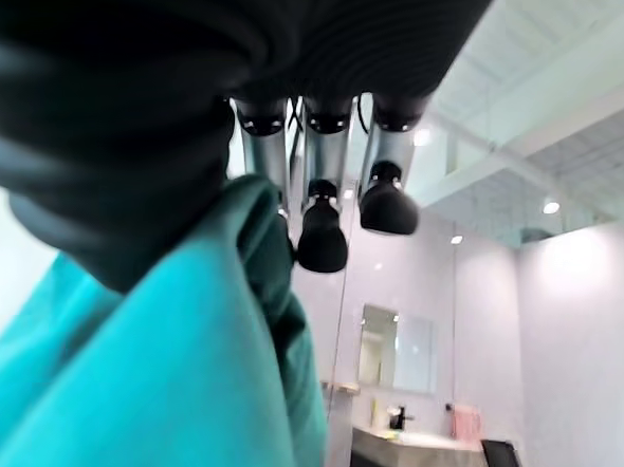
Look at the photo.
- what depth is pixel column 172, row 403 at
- About 5.2 cm.
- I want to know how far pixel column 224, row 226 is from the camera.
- About 7.1 cm from the camera.
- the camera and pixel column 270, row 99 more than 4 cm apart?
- yes
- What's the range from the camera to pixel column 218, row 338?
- It's roughly 5.8 cm from the lens.
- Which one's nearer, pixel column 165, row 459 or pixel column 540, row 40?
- Pixel column 165, row 459 is closer.
